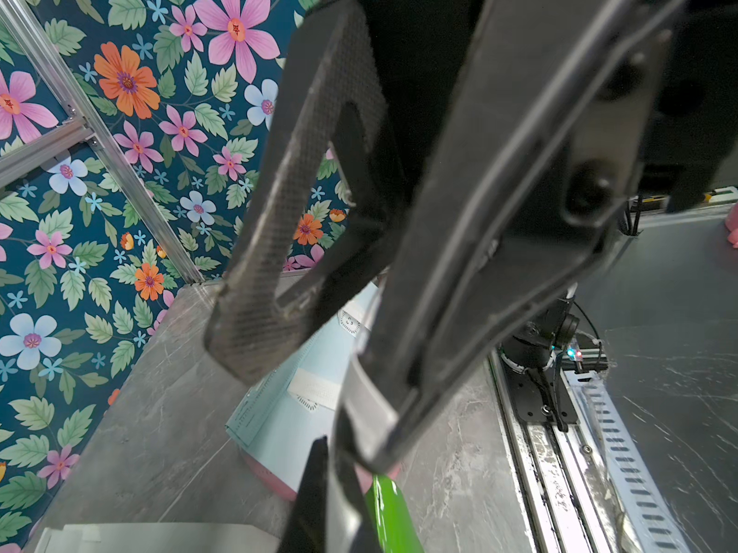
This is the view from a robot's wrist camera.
Compute the depth difference, the surface at (239, 150) minus the surface at (543, 514). I need it in inches. 10.0
Compute the depth difference, the surface at (149, 363) minus the surface at (300, 527). I need it in inches. 22.6
Compute the depth difference, the surface at (236, 88) minus the surface at (262, 500). I need it in inches. 5.6
Does the gap between the lens and the surface at (294, 96) exceed 1 in? Write 1 for yes and 0 for no. 1
If you measured straight from the surface at (236, 88) to the surface at (294, 96) with a ruler, what would you get in inches? 24.7
